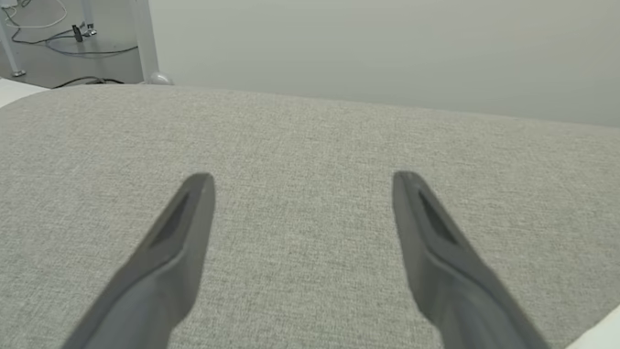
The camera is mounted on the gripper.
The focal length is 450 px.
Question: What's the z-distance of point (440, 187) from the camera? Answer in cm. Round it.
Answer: Roughly 28 centimetres from the viewpoint.

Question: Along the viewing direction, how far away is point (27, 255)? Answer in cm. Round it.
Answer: 23 centimetres from the camera.

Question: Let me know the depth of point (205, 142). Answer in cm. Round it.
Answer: It's about 32 centimetres away.

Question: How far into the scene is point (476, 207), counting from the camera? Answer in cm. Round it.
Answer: Its depth is about 27 centimetres.

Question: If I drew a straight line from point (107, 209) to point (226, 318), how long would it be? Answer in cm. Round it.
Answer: It comes to 11 centimetres.

